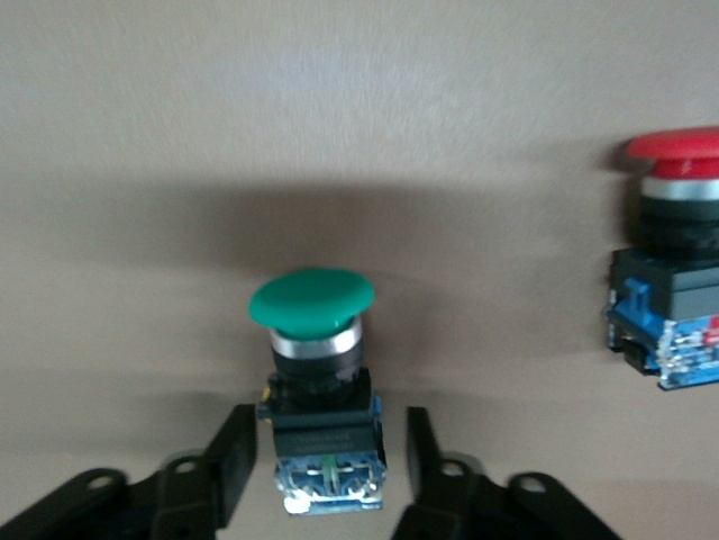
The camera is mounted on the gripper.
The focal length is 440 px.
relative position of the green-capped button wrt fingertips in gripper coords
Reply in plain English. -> The hand-frame displacement from the fingertips to the green-capped button is 6 mm left, 54 mm up and 27 mm back.
